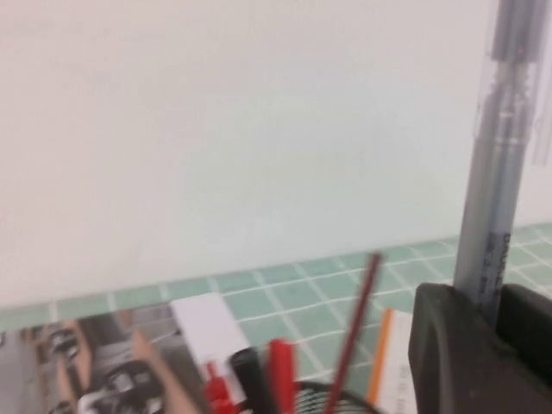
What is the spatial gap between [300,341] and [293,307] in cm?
4.8

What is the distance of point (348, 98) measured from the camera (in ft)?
1.590

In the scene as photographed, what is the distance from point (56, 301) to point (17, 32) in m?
0.232

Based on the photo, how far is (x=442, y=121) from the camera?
0.543m

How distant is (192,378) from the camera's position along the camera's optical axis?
1.326 feet

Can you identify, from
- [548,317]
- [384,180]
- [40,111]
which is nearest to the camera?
[548,317]

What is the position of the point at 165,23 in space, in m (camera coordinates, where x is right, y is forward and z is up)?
(-0.079, 0.393, 0.142)

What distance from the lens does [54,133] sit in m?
0.398

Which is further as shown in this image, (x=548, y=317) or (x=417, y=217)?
(x=417, y=217)

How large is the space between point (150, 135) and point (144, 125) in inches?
0.40

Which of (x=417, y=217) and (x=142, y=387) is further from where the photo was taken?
(x=417, y=217)

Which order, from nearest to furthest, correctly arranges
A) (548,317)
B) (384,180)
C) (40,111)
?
(548,317), (40,111), (384,180)

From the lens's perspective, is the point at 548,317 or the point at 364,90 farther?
the point at 364,90

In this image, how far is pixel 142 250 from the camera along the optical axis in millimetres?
478

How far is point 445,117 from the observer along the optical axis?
21.33 inches

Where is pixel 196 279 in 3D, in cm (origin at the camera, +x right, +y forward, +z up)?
(-7.3, 51.7, -6.5)

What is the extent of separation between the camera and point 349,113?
49.2cm

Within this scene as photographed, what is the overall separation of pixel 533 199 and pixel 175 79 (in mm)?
502

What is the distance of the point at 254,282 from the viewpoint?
525 mm

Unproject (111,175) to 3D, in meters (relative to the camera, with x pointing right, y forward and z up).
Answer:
(-0.130, 0.432, 0.032)

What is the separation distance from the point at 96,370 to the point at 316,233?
0.831 feet

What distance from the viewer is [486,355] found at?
7.9 centimetres

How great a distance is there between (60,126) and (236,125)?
0.141 metres
